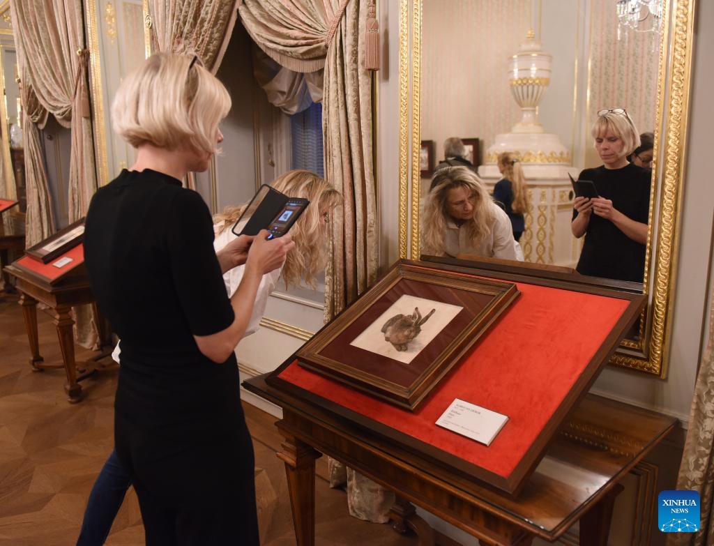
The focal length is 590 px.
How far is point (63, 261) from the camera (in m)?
4.14
